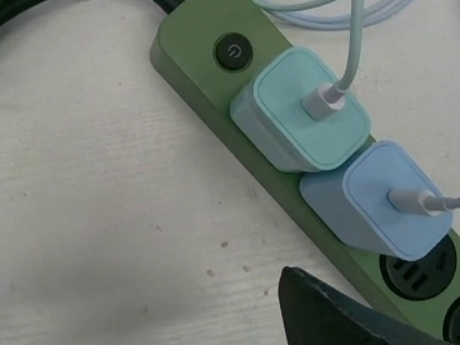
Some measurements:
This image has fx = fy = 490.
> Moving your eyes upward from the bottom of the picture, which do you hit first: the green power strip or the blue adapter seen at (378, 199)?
the blue adapter
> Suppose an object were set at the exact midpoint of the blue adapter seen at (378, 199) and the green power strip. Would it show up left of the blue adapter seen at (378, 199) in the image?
yes
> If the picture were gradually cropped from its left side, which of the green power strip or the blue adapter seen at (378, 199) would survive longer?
the blue adapter
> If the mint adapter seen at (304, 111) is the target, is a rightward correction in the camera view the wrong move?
no
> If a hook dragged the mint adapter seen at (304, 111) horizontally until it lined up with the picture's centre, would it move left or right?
left
